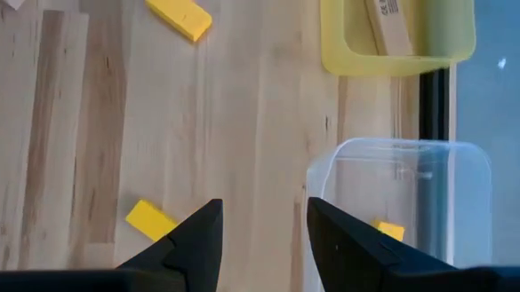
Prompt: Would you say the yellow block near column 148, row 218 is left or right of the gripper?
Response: left

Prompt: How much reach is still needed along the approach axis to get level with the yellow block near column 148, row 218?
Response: 14.1 centimetres

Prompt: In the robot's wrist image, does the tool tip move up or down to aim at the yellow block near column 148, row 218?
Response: down

